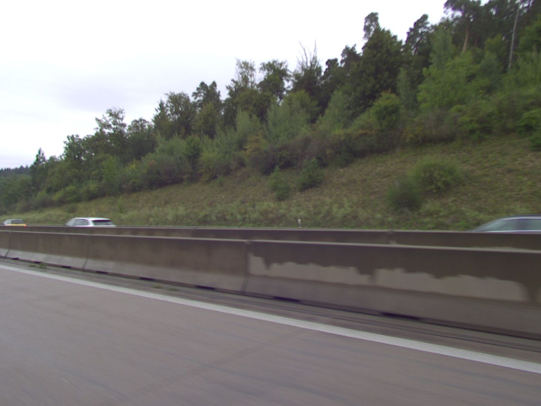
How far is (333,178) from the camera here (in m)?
38.7

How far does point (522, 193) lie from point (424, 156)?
963 centimetres

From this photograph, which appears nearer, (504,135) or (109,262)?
(109,262)

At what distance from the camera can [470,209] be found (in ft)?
90.9

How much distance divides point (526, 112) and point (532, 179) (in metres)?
6.77

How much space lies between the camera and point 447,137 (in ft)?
118

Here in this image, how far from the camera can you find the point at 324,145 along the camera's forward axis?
41.1 m

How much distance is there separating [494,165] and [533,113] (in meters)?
5.09

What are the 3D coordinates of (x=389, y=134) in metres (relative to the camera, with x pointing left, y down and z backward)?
(-10.46, -5.93, -38.67)

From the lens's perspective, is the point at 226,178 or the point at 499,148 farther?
the point at 226,178

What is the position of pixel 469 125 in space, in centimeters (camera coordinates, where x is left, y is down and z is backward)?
(-1526, -580, -3420)

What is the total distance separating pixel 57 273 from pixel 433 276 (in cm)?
982

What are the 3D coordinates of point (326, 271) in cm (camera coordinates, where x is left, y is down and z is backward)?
(-91, 111, -709)

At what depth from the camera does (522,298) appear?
214 inches

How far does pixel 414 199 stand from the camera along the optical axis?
1177 inches

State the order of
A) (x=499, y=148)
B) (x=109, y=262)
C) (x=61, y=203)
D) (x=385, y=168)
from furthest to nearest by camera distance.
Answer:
(x=61, y=203)
(x=385, y=168)
(x=499, y=148)
(x=109, y=262)

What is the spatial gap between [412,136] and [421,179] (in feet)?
24.2

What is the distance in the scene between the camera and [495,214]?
26.9 m

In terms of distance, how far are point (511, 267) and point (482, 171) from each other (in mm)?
28083

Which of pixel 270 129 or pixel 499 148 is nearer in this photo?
pixel 499 148

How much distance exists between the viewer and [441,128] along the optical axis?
36626mm

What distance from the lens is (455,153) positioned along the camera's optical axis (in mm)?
34413

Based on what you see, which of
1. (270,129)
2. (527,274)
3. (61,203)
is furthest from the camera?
(61,203)
